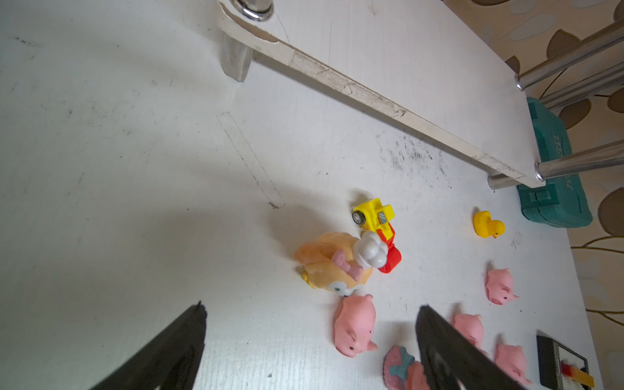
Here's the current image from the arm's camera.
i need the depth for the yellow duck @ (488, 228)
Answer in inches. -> About 12.9 inches
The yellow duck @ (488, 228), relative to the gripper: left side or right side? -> Right
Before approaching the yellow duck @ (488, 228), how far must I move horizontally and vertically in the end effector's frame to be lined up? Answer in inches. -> 10.5 inches to the right, then 4.1 inches down
